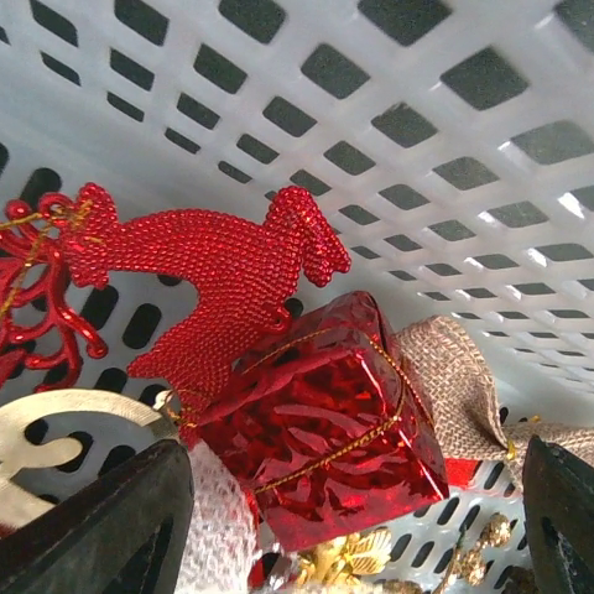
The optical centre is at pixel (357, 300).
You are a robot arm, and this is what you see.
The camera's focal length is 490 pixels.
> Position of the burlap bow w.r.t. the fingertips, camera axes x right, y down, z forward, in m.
(0.019, -0.021, 0.020)
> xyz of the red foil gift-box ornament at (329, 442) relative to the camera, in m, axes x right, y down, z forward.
(-0.005, 0.024, 0.083)
